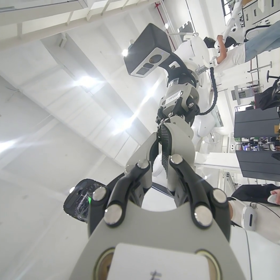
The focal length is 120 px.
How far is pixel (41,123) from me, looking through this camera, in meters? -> Pixel (41,123) has a depth from the camera of 4.066m.
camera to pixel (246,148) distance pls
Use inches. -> Along the camera's viewing axis, pixel (246,148) is 155.6in out.
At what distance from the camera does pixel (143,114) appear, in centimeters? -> Pixel (143,114) is at a depth of 518.0cm.
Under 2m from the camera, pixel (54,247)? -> nope
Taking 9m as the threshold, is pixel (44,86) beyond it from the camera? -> nope
